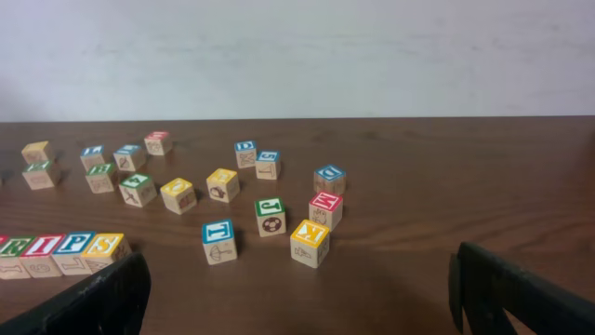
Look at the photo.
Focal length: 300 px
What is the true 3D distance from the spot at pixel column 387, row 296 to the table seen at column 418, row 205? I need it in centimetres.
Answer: Around 14.5 centimetres, point to point.
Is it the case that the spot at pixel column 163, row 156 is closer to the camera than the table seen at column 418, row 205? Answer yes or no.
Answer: No
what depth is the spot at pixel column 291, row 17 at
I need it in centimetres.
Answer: Around 53.0 centimetres.
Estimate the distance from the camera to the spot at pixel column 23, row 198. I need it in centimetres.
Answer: Looks like 41.7 centimetres.
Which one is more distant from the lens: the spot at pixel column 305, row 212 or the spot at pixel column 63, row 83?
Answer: The spot at pixel column 63, row 83 is further.
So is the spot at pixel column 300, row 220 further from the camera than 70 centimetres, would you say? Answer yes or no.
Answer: No
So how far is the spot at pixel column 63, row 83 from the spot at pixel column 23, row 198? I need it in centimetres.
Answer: 30.5 centimetres
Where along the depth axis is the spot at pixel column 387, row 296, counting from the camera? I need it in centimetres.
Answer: It's 27.0 centimetres away.
